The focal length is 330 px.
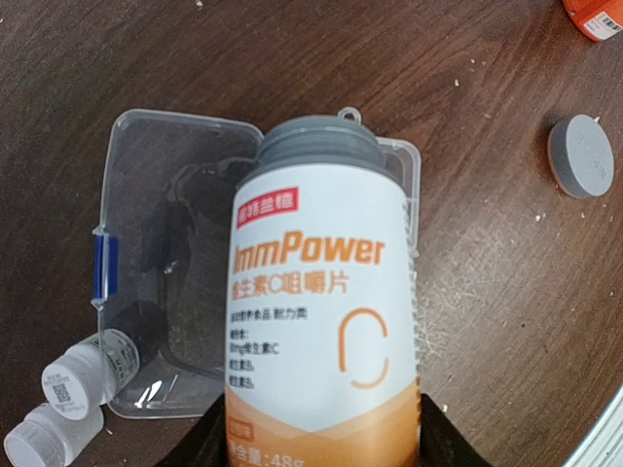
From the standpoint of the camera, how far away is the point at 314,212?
0.072m

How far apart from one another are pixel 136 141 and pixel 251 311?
126mm

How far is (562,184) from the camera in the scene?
16.0 centimetres

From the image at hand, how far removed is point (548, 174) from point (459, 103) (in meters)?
0.072

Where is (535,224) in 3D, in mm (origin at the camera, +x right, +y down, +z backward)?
(126, -11, -163)

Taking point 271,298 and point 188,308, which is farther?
point 188,308

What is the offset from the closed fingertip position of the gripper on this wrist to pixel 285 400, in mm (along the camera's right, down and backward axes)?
(-8, -22, 33)

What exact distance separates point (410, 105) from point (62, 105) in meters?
0.195

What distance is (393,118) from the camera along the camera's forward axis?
0.154m

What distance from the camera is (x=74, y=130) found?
0.139 m

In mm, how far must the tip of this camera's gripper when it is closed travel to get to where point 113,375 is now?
94

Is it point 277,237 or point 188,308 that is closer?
point 277,237

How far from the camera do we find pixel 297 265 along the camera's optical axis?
0.224 ft

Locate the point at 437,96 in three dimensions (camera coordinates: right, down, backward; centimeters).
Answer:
(6.3, -7.8, -15.6)

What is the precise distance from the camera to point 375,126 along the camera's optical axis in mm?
153

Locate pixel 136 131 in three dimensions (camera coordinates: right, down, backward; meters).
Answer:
(-0.093, -0.057, -0.143)

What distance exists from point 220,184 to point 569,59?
25.3 cm

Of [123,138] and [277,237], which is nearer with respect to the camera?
[277,237]

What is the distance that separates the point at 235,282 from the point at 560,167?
7.39 inches

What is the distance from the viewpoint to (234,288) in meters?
0.077

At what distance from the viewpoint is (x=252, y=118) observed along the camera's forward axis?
0.148 meters

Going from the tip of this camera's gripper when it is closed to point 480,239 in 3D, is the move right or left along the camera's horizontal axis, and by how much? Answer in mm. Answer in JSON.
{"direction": "right", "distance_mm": 84}

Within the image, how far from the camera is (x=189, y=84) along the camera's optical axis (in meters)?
0.144

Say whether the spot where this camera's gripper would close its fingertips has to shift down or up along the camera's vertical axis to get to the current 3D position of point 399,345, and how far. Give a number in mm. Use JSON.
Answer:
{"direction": "up", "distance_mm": 30}

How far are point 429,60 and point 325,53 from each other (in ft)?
0.190
